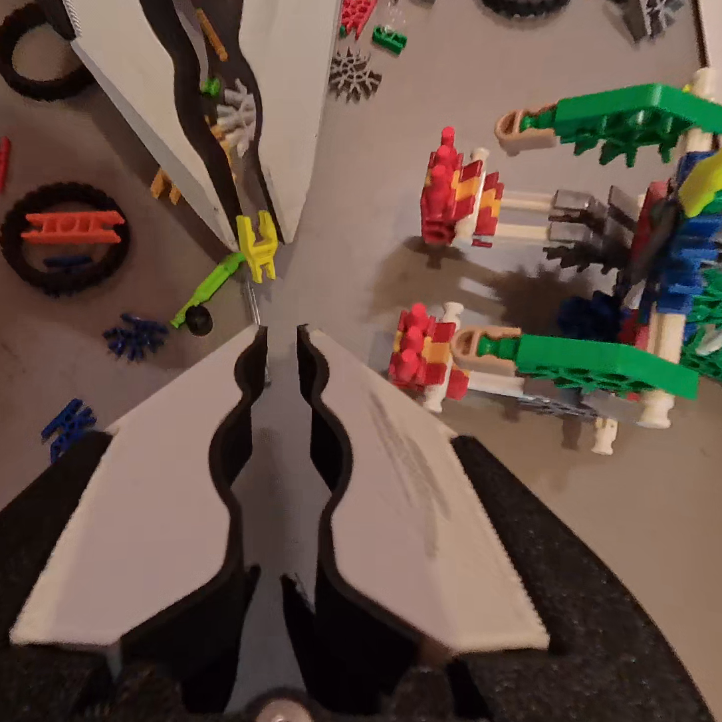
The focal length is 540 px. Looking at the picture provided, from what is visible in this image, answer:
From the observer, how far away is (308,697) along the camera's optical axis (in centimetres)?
15.9

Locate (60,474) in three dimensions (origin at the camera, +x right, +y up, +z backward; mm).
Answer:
(-49, -19, -80)

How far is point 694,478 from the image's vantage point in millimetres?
196

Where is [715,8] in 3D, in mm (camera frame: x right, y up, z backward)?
(143, 144, -254)

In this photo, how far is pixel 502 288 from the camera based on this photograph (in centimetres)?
20.9

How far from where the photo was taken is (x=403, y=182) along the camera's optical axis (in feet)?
0.713

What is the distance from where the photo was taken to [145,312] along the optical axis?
18.9 cm

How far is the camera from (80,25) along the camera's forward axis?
0.404 feet

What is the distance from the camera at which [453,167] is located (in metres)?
0.175

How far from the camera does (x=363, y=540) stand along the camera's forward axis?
7.5cm

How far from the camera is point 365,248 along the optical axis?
0.680 ft

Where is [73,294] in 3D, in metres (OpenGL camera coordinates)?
(-0.107, 0.024, -0.187)

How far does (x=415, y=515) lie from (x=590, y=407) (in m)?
0.105
